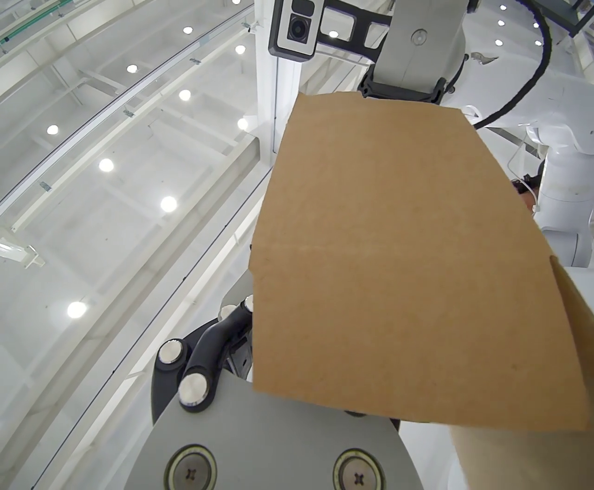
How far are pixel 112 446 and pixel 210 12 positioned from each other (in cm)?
773.5

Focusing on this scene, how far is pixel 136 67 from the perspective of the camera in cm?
363.7

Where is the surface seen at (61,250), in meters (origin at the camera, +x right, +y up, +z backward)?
(-3.224, -0.205, -3.022)

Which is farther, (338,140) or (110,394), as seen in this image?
(110,394)

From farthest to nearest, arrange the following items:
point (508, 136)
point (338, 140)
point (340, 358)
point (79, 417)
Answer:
point (508, 136) → point (79, 417) → point (338, 140) → point (340, 358)

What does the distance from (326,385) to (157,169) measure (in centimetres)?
428.3

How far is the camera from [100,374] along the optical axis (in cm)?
308.3

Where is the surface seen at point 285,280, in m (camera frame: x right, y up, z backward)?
(-0.001, -0.012, -0.060)

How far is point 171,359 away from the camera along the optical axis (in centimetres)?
7.1

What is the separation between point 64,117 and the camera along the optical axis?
126.63 inches

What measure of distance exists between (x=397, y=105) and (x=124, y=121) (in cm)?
400.9

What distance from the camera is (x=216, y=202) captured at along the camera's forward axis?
3.823 meters

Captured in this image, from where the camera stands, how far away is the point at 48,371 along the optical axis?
2.679m

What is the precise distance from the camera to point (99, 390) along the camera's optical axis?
2.967 m

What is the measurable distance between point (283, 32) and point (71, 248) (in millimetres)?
4261

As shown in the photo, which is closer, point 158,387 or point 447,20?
point 158,387

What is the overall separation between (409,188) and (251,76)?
17.266ft

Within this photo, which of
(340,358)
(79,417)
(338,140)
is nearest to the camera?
(340,358)

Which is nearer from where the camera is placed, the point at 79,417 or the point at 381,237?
the point at 381,237

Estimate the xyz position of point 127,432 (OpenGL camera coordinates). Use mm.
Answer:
(-2386, -2950, -3073)

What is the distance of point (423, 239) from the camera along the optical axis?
0.065m

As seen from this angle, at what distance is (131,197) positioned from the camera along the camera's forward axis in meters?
3.407

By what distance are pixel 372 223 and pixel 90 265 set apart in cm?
417.9
